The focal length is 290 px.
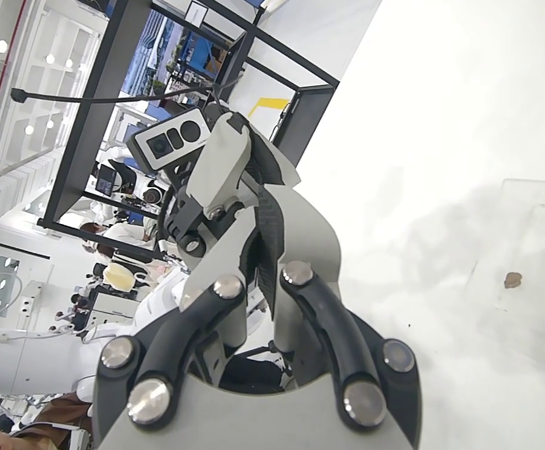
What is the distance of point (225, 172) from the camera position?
136 mm

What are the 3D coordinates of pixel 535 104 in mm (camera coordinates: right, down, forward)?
(233, -103, 233)

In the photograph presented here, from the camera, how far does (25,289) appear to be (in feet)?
13.991

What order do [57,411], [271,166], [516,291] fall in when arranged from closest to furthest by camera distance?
[271,166] < [516,291] < [57,411]

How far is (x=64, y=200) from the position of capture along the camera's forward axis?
34.74 inches

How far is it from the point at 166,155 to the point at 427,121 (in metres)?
0.299

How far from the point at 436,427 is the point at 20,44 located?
17.931ft

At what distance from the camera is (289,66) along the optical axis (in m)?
2.395

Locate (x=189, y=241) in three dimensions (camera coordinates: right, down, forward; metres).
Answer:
(-0.048, 0.010, 0.171)

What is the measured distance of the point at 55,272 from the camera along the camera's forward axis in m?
4.339

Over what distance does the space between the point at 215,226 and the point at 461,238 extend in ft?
0.742

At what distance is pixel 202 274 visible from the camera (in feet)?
0.301

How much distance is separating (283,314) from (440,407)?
0.242 metres

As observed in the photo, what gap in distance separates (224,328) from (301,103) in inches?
44.15

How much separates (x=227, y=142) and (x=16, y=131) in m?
5.803

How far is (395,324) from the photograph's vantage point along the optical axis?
1.001 feet

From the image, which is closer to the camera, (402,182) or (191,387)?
(191,387)

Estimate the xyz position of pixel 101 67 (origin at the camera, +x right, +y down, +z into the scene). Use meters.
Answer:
(-0.473, -0.424, 0.733)

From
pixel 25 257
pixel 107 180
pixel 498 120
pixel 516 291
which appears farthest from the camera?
pixel 25 257

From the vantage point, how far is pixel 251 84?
3.523 meters

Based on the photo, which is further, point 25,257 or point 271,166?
point 25,257

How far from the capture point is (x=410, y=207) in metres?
0.326

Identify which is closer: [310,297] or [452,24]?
[310,297]
